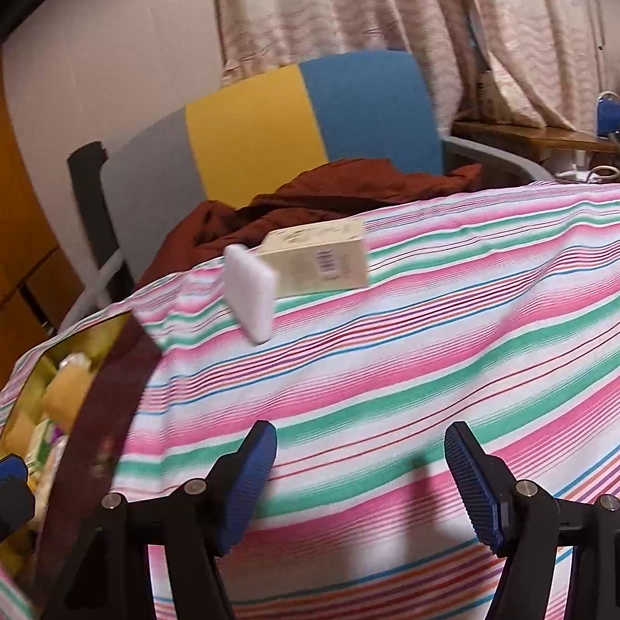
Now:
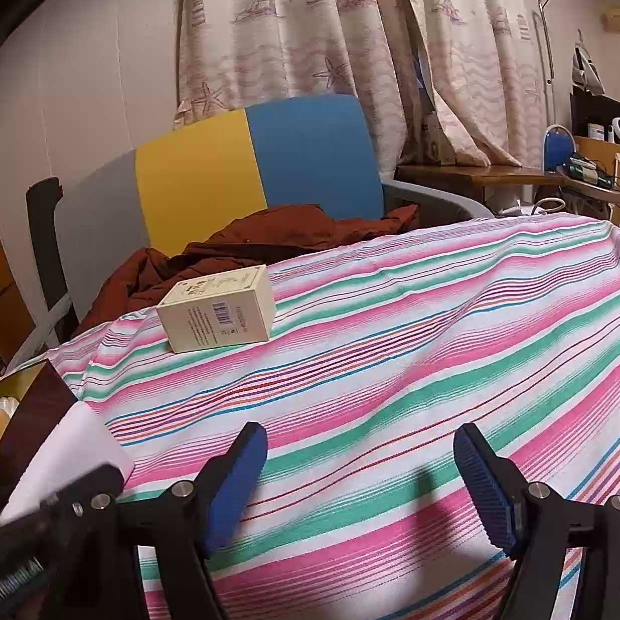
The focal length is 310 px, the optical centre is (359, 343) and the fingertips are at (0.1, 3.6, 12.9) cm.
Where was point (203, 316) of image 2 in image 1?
[307, 262]
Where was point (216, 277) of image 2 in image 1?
[315, 227]
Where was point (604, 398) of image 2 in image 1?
out of view
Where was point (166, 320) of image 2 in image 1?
[271, 266]
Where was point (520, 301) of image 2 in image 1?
[589, 268]
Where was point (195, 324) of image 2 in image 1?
[299, 270]
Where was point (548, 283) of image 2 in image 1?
[611, 254]
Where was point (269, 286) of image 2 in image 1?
[368, 236]
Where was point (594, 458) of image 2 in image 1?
out of view
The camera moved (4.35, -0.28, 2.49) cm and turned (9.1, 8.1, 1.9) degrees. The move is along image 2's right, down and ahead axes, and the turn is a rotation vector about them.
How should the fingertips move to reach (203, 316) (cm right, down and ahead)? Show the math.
Match in image 1: (307, 262)
Lens distortion: too large to triangulate
Depth ≈ 22.7 cm
Right of the camera ≈ -12.6 cm
Down from the camera ≈ -2.2 cm
From the fingertips = (right, down, depth) - fingertips = (-12.6, -2.2, 22.7) - (0.1, 3.6, 12.9) = (-12.7, -5.8, 9.8) cm
Is that point where the fingertips would close? no
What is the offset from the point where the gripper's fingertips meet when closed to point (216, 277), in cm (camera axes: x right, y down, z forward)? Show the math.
Match in image 1: (315, 227)
Lens distortion: too large to triangulate
Depth ≈ 24.8 cm
Right of the camera ≈ -12.6 cm
Down from the camera ≈ -5.8 cm
From the fingertips = (right, down, depth) - fingertips = (-12.6, -5.8, 24.8) - (0.1, 3.6, 12.9) = (-12.7, -9.4, 11.9) cm
Is that point where the fingertips would close? no
